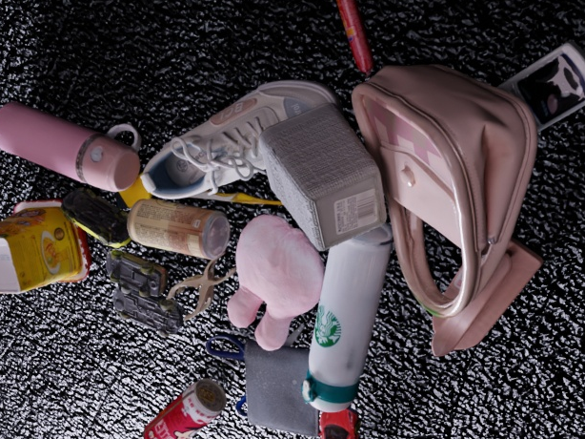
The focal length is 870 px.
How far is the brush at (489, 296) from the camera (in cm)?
88.1
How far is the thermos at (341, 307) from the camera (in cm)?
97.1
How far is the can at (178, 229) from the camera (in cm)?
105.3
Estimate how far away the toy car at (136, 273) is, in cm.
113.0
